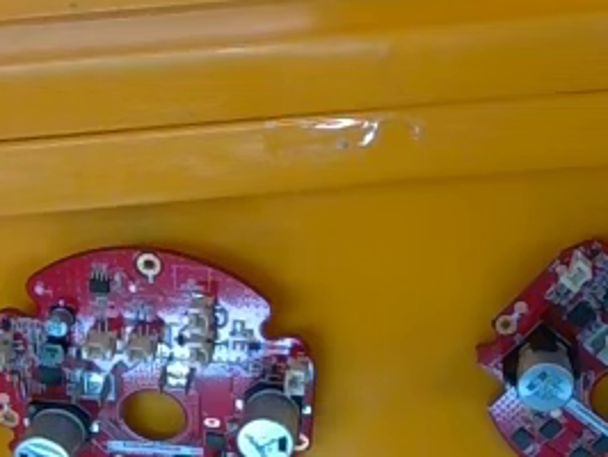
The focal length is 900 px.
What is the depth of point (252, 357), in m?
0.252
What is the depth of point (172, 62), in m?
0.172
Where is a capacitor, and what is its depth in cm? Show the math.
Location: (46, 446)
Opposite edges: (27, 432), (74, 455)
Size in pixels = √((74 - 27)² + (455 - 432)²) = 52 px
True size ≈ 1.4 cm
Distance = focal length × true size / size in pixels = 900 × 1.4 / 52 = 24.2 cm
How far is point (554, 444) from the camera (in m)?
0.274
